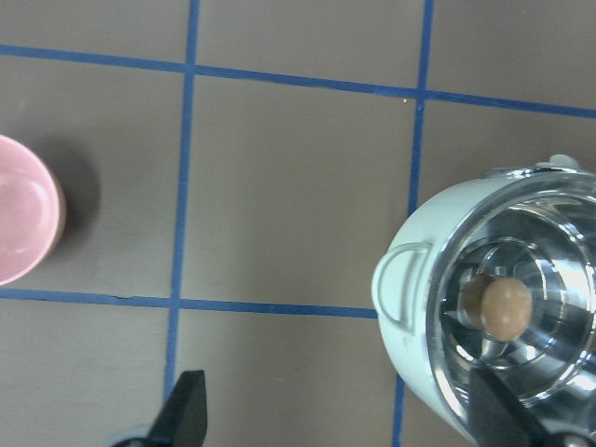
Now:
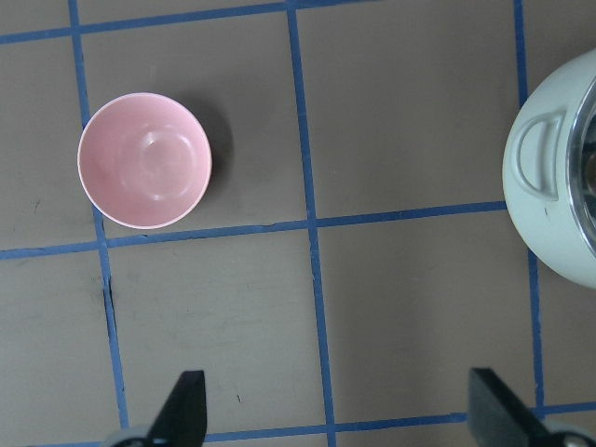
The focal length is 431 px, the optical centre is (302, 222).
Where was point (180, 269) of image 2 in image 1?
[12, 332]
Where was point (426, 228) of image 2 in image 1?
[297, 327]
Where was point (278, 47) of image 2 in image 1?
[170, 108]
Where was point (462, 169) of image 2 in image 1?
[342, 271]
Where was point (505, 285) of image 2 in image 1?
[368, 398]
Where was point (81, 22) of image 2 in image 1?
out of view
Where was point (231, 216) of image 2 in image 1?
[83, 281]
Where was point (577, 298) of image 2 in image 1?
[439, 421]
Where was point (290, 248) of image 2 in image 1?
[144, 326]
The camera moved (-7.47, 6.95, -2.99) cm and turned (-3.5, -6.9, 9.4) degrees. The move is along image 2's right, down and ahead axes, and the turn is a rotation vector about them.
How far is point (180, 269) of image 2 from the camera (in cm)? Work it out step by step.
Match in image 1: (12, 332)
Lens distortion: small
Corrected for the turn = (12, 332) rotated by (3.5, 6.9, -9.4) degrees = (103, 336)
Disparity in x = 103 - 180 = -77 px
Pixels from centre = 103 - 302 = -199 px
Depth = (focal length * move right - pixels from centre * move ahead) / disparity = (431 * (-7.47) - (-199) * (-2.99)) / (-77) = (-3219.57 - 595.01) / (-77) = -3814.58 / (-77) = 49.5 cm
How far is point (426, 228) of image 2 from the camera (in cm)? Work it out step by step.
Match in image 1: (297, 327)
Lens distortion: small
Corrected for the turn = (297, 327) rotated by (3.5, 6.9, -9.4) degrees = (364, 295)
Disparity in y = 295 - 228 = 67 px
Pixels from centre = 295 - 222 = 73 px
Depth = (focal length * move down - pixels from centre * move ahead) / disparity = (431 * 6.95 - 73 * (-2.99)) / 67 = (2995.45 - (-218.27)) / 67 = 3213.72 / 67 = 48.0 cm
